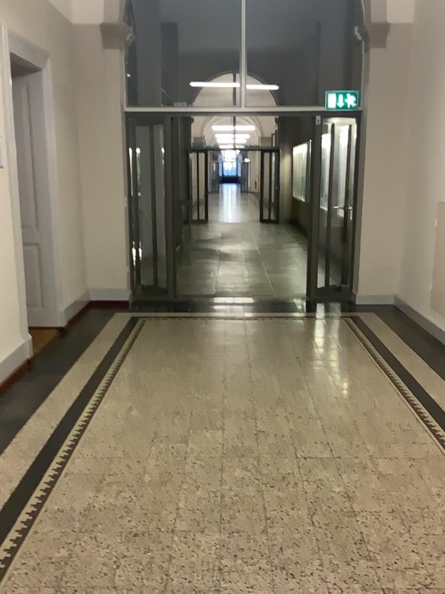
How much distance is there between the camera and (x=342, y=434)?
160 inches

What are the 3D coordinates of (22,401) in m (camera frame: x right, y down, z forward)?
(-1.30, 0.68, 4.59)

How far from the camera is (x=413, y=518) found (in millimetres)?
3083

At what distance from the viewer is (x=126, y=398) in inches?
185

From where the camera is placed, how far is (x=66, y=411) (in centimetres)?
442

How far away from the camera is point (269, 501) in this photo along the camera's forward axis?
326cm

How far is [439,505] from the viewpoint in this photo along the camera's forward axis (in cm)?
320

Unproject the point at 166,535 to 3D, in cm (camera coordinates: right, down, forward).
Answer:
(-24, 101, 295)

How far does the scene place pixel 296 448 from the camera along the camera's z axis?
3874 mm

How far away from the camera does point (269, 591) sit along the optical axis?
2544 millimetres

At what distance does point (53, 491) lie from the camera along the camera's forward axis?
3.35 meters
